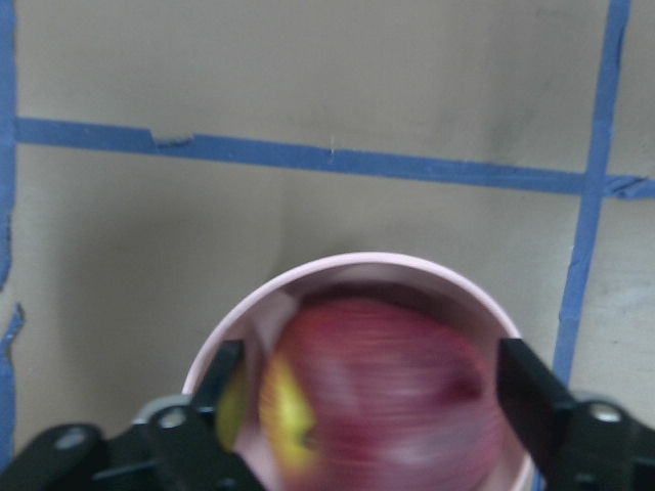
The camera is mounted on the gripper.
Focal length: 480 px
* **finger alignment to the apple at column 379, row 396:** 3 millimeters to the right, then 9 millimeters down
